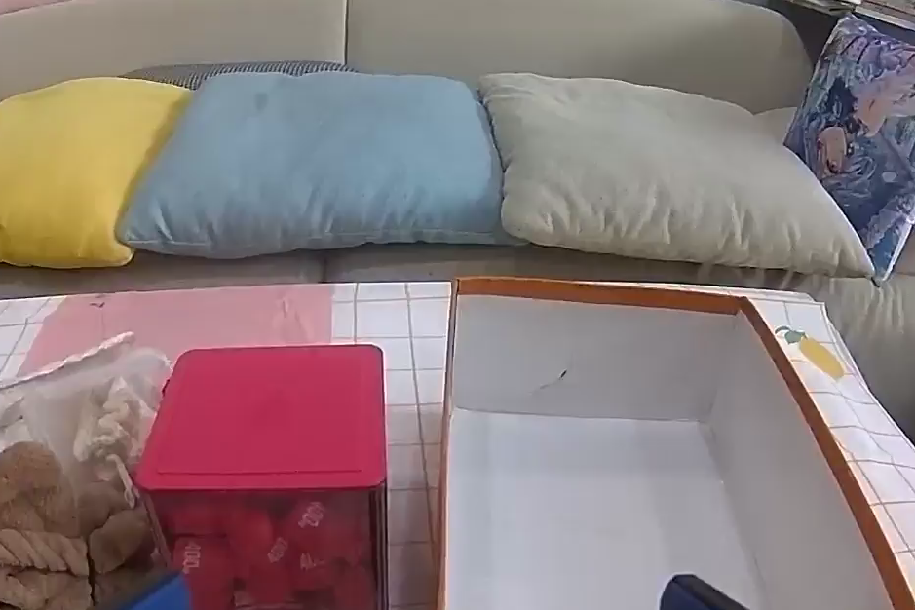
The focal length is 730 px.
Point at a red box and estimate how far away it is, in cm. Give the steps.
Pixel: (272, 488)
Edge pixels: (142, 494), (386, 491)
Span in pixels = √((386 − 142)² + (494 − 491)²) = 244 px
Physical span ≈ 11.4 cm
Distance from the camera = focal length × physical span / span in pixels = 730 × 11.4 / 244 = 34.1 cm
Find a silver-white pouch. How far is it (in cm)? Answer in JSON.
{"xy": [48, 401], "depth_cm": 40.2}
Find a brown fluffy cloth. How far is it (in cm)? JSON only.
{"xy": [19, 547], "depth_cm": 31.3}
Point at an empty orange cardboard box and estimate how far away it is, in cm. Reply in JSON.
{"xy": [633, 488], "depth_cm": 49.2}
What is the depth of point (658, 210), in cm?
72.3
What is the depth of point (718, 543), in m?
0.450
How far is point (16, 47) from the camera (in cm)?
122.2
